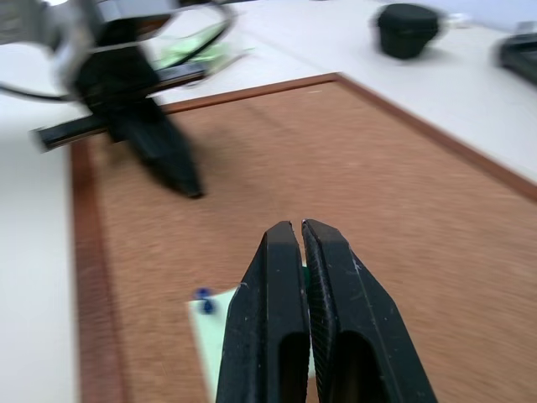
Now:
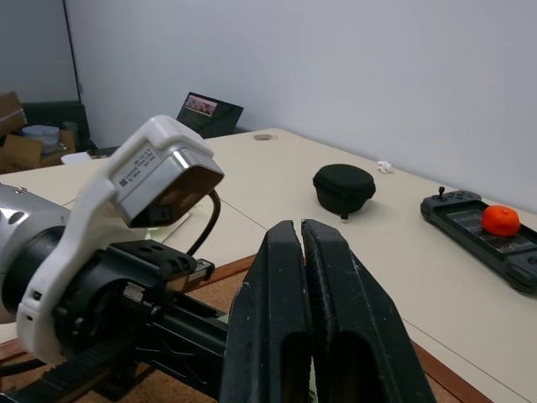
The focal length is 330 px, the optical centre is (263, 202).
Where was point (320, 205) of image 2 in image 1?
[378, 50]
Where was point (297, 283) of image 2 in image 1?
on the gripper
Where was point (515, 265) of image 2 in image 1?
out of view
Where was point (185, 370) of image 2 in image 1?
moved
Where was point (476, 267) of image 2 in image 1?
out of view
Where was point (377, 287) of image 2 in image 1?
on the gripper
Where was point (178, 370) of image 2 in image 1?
moved
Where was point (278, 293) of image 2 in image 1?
on the gripper
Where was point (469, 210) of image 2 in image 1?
out of view
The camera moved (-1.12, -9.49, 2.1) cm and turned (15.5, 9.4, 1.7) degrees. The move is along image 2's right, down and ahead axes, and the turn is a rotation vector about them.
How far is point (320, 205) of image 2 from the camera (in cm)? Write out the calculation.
Match in image 1: (378, 50)
Lens distortion: small
Without the rotation = (378, 50) rotated by (-15.5, -9.4, -1.7) degrees = (311, 150)
Parallax in y = 150 - 205 = -55 px
Pixels from centre = 150 - 202 = -52 px
Depth = (focal length * move down - pixels from centre * move ahead) / parallax = (330 * (-9.49) - (-52) * 2.1) / (-55) = (-3131.7 - (-109.2)) / (-55) = -3022.5 / (-55) = 55.0 cm
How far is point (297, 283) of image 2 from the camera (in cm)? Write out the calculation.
Match in image 1: it moves with the camera, so can't triangulate
Depth ≈ 6.5 cm
